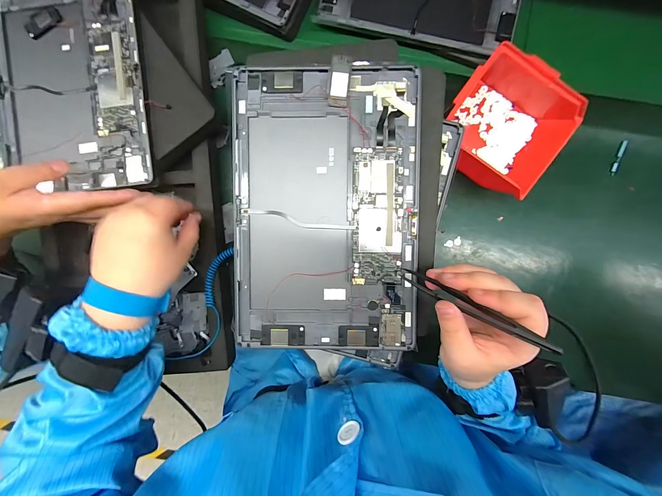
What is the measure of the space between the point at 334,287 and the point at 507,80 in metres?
0.347

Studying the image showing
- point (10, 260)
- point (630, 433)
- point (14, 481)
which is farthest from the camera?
point (630, 433)

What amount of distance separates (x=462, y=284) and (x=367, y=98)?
179mm

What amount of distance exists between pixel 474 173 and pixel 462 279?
7.94 inches

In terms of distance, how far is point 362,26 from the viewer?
0.368 m

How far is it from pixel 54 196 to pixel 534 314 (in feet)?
1.393

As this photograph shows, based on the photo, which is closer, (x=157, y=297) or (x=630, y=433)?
(x=157, y=297)

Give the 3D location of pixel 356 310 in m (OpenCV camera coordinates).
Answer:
(0.024, 0.059, 0.266)

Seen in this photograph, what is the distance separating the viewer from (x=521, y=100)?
363mm

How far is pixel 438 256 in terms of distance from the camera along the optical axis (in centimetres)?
38.1

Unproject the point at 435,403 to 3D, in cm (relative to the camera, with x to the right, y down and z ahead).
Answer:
(10.3, 15.4, 27.8)

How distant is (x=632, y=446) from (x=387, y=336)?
0.542 metres

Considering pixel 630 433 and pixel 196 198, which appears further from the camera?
pixel 630 433

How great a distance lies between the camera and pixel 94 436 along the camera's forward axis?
0.235 m

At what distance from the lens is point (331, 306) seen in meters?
0.268

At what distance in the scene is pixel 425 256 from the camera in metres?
0.265

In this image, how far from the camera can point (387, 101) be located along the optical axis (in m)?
0.253

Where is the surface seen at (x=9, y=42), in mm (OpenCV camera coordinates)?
(-362, -232, 317)

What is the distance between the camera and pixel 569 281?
0.378 meters

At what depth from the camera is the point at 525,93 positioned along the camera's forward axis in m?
0.359

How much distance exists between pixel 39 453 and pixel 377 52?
45.1 cm

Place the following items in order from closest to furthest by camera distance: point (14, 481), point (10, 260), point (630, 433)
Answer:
point (14, 481) → point (10, 260) → point (630, 433)

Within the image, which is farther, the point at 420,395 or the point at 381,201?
the point at 420,395
